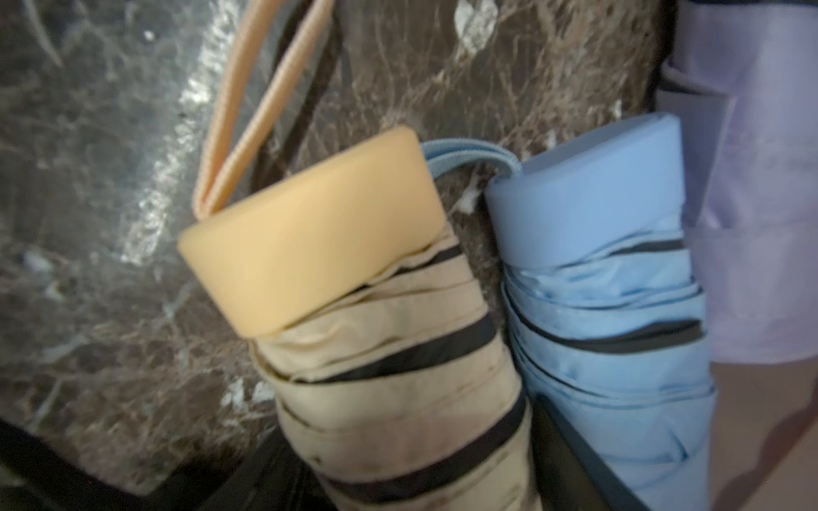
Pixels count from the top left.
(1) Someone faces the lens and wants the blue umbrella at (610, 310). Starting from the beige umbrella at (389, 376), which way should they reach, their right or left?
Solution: left
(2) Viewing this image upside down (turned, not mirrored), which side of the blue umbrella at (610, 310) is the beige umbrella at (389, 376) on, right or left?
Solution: right
